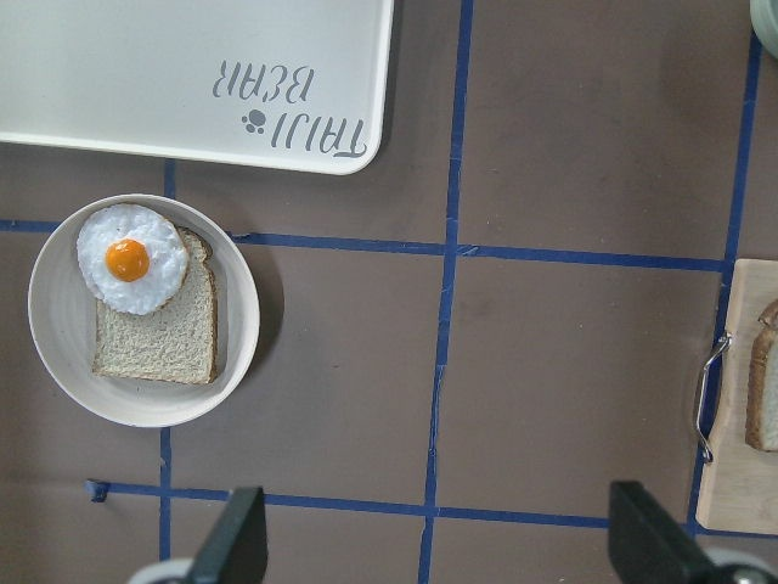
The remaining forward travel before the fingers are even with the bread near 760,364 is 30 centimeters.
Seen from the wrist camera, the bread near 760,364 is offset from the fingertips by 29 centimeters right.
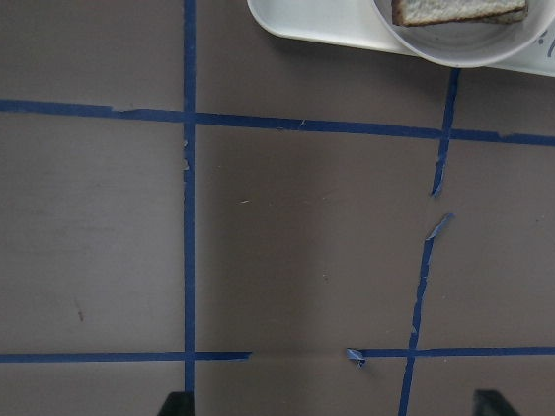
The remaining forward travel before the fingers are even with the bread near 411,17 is 24 centimeters.
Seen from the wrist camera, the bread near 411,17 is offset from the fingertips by 8 centimeters right.
